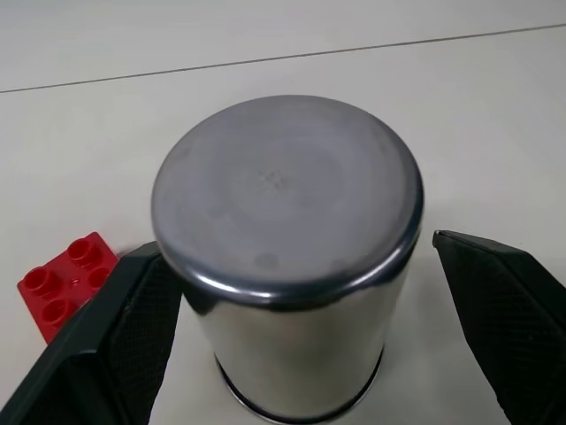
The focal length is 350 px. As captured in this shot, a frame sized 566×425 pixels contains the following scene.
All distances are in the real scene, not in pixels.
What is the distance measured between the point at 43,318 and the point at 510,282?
0.130 metres

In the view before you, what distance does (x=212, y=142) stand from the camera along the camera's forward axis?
66mm

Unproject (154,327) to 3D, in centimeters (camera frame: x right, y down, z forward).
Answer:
(-2.5, 2.3, 7.0)

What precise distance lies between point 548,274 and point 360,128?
0.152ft

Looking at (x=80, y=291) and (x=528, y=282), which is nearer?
(x=528, y=282)

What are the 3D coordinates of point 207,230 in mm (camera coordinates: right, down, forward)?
(-13, 3, 63)

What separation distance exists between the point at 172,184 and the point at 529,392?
7.7 centimetres

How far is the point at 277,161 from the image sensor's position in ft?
0.209

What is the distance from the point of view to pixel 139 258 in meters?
0.071

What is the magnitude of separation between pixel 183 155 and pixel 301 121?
0.95 inches

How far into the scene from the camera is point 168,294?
7.6 centimetres

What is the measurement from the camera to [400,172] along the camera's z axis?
69 mm

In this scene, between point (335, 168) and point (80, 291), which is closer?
point (335, 168)

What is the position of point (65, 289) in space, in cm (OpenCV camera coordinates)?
(-7.3, 2.6, 11.8)

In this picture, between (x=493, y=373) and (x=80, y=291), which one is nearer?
(x=493, y=373)

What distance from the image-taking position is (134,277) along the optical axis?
0.067 m

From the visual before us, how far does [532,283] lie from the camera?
0.065 m

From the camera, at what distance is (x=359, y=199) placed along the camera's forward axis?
6.4 centimetres

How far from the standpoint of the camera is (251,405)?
95mm

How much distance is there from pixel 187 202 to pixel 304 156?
2.4 cm
